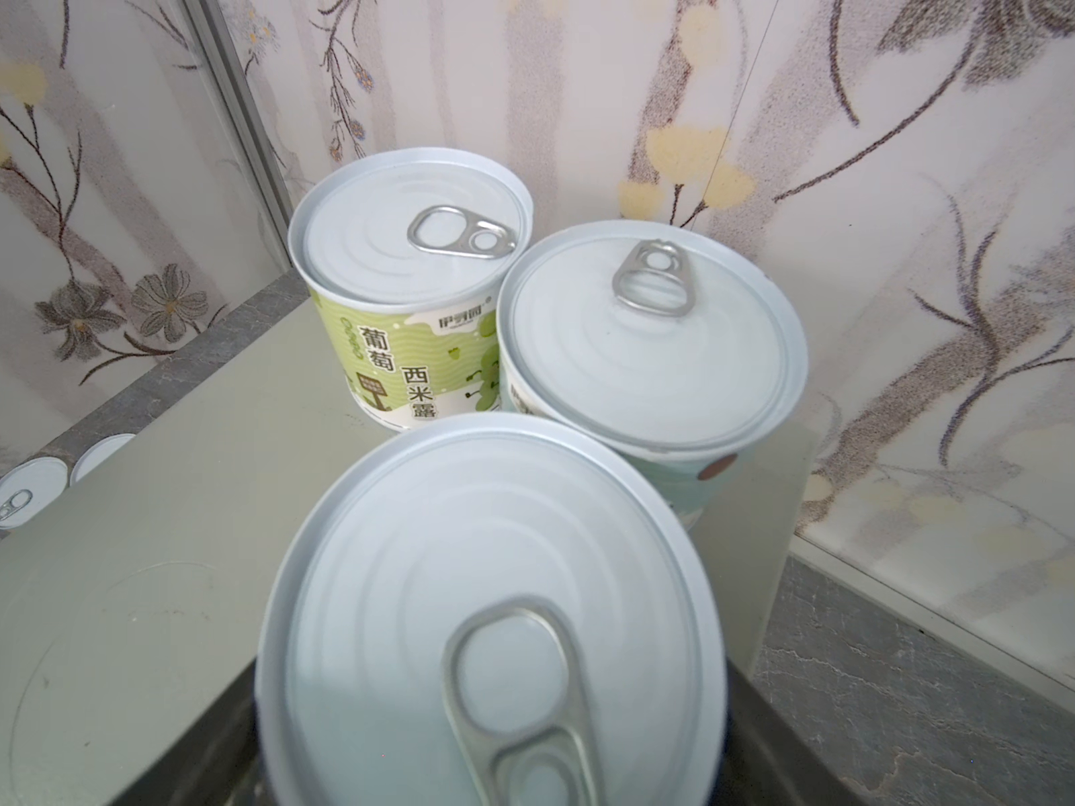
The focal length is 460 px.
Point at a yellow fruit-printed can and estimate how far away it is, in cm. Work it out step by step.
Pixel: (411, 230)
Opposite edges: (317, 308), (511, 264)
Span in the image = √((511 − 317)² + (308 − 264)²) = 199 px
Physical span ≈ 5.7 cm
Depth = focal length × physical span / span in the image = 460 × 5.7 / 199 = 13.2 cm
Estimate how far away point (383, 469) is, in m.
0.093
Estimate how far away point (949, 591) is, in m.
0.459
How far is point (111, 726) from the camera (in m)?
0.121
